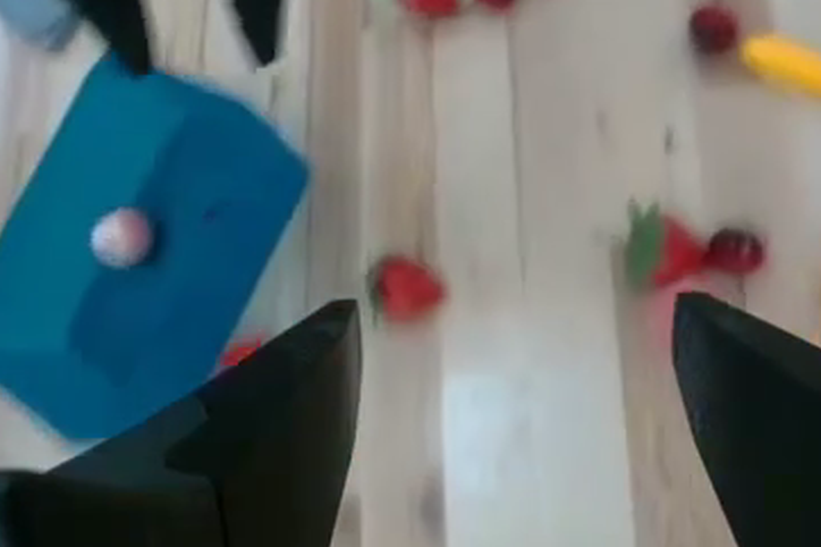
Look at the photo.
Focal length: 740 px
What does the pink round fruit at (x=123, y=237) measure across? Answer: Maybe 34 millimetres.
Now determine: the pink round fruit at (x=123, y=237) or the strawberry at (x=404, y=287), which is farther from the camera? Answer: The pink round fruit is more distant.
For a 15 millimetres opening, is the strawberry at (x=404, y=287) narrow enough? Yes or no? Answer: No
